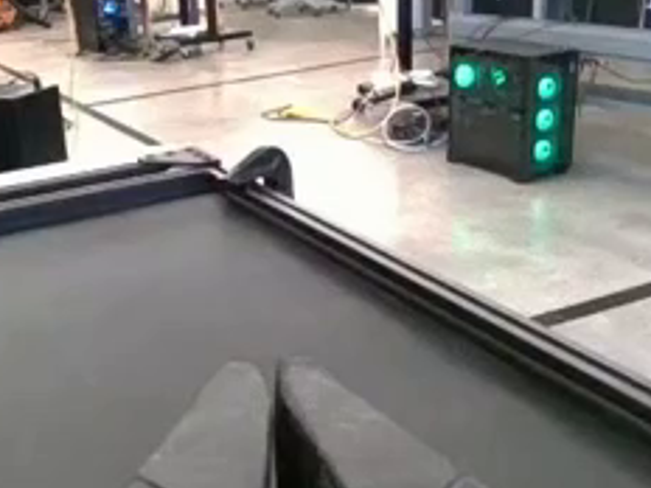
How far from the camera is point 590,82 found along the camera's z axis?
396.9 centimetres

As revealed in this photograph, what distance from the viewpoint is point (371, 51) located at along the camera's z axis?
5.17 metres

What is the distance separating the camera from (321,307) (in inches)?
22.44

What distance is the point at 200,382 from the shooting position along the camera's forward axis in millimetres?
483

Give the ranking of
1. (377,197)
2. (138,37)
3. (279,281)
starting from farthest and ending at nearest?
1. (138,37)
2. (377,197)
3. (279,281)

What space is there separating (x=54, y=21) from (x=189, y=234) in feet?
16.36

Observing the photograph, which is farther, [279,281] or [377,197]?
[377,197]

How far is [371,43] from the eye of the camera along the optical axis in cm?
539.1

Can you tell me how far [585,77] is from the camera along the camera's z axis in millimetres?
3981

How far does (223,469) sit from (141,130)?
3911 mm

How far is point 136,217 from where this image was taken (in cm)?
74.4

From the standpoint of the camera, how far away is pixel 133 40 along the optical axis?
530.5 cm

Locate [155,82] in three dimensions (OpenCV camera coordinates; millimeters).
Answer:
(-910, -860, 4807)

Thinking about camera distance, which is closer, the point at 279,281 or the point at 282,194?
the point at 279,281

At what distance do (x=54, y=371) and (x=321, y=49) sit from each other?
495.8 cm

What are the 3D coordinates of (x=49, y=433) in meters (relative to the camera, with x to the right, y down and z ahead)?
(-0.137, 0.094, 0.436)

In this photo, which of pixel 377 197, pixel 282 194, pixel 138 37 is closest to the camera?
pixel 282 194

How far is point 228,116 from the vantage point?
13.458ft

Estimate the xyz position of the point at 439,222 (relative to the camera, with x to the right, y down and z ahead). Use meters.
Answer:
(0.365, -0.071, 3.165)

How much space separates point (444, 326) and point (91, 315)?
0.708ft

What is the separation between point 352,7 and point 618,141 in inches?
97.16

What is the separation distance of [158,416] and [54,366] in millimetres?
90

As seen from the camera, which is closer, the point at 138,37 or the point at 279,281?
the point at 279,281
